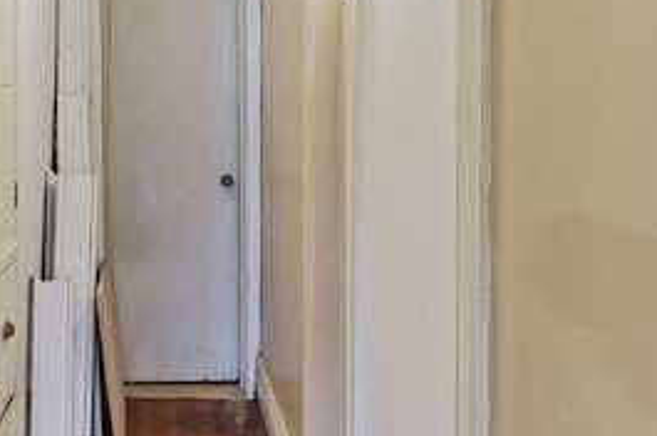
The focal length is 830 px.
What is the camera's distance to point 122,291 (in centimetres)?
379

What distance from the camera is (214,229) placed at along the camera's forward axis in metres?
3.84

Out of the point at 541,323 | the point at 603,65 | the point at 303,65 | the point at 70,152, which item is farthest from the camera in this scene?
the point at 70,152

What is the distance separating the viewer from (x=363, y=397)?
2.21m

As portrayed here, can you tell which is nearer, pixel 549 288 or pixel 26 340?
pixel 549 288

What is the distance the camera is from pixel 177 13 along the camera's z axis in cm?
367

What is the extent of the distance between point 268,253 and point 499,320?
90.1 inches

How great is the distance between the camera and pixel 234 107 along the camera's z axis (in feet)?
12.4

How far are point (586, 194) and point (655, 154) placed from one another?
14 centimetres

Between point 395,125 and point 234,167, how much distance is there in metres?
2.05

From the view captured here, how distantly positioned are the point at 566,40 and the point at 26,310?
84.8 inches

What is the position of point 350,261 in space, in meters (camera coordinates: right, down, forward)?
(0.05, 0.11, 2.24)

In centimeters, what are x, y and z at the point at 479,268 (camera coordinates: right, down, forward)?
(20, 6, 125)

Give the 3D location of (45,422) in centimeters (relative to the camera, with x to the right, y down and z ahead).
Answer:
(-94, 68, 274)

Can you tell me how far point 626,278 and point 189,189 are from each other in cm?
304

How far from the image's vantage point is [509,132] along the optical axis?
3.80 ft

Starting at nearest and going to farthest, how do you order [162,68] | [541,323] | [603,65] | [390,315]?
1. [603,65]
2. [541,323]
3. [390,315]
4. [162,68]

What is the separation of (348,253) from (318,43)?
25.7 inches

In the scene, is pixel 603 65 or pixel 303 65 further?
pixel 303 65

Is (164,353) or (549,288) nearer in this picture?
(549,288)

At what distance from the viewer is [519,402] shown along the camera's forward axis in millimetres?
1163

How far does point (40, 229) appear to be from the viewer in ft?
9.46

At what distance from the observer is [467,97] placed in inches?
49.7
